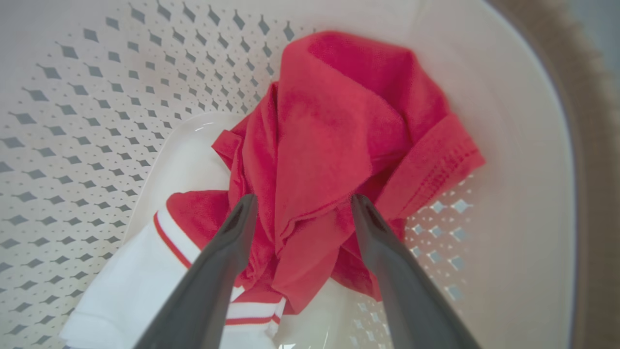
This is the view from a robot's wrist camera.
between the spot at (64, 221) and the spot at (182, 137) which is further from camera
spot at (182, 137)

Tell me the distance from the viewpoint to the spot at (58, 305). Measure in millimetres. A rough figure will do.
140

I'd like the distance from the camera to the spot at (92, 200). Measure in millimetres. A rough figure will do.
152

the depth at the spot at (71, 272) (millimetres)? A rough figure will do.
147

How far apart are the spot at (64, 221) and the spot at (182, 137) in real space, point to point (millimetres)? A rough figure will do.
93

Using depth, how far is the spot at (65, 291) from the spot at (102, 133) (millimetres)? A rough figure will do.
109

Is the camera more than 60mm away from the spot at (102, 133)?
Yep

